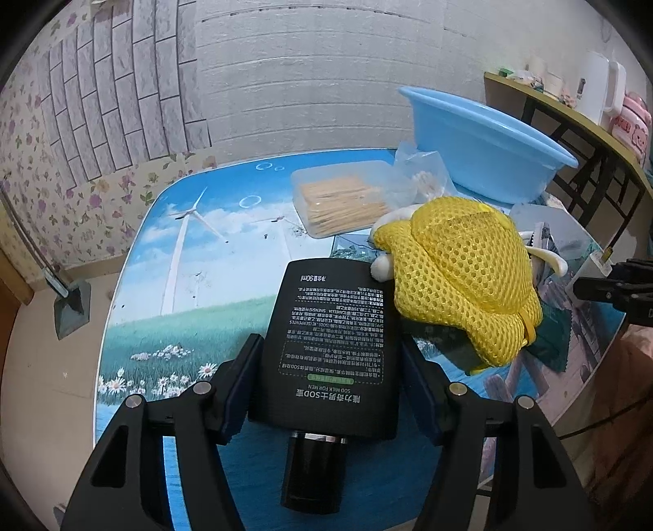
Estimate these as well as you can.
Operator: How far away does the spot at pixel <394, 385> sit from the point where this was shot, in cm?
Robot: About 9.3 cm
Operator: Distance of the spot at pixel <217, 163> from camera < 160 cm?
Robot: Yes
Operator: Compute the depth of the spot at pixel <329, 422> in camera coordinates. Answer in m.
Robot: About 0.078 m
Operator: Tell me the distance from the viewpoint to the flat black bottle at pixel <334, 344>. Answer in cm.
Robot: About 10.2 cm
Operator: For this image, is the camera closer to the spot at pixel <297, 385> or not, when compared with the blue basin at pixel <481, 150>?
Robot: Yes
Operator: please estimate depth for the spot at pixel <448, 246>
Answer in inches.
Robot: About 3.8 in
